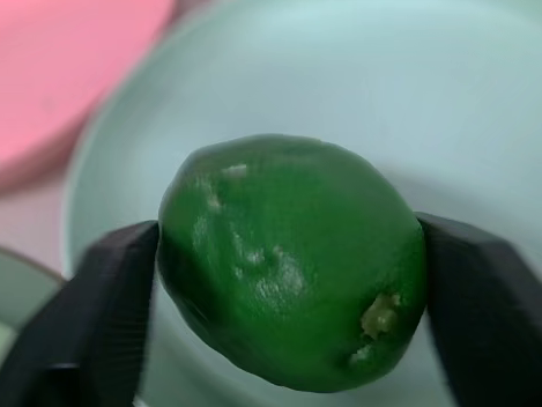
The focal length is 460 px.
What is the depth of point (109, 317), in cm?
6.8
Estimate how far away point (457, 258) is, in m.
0.08
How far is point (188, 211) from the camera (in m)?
0.09
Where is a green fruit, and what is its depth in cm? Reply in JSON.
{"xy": [292, 257], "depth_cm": 8.1}
